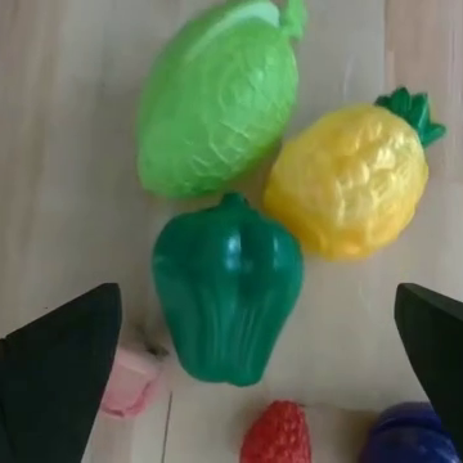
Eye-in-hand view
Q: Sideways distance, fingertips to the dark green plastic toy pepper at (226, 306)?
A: left by 0.4 in
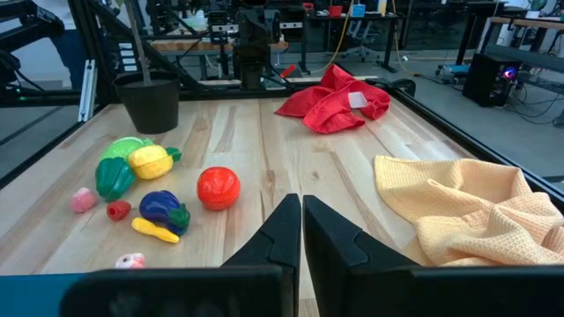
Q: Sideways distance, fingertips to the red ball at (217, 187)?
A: left by 3.4 in
